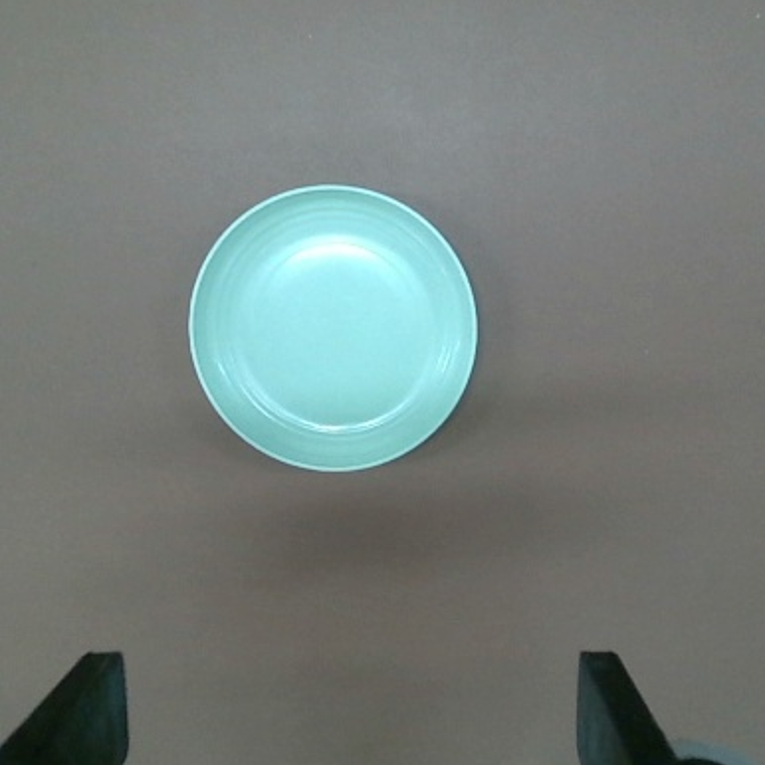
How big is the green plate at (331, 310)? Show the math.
Physical size ~ 19.6 cm
Edges: (191, 328), (476, 328)
Size in pixels = 476 - 191 = 285 px
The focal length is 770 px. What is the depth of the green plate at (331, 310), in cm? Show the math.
Distance = focal length * physical size / size in pixels = 770 * 19.6 / 285 = 53.0 cm
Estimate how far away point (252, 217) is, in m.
0.515
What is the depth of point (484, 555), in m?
0.579
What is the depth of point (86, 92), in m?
0.524
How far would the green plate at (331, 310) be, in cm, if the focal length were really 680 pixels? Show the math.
Distance = focal length * physical size / size in pixels = 680 * 19.6 / 285 = 46.8 cm
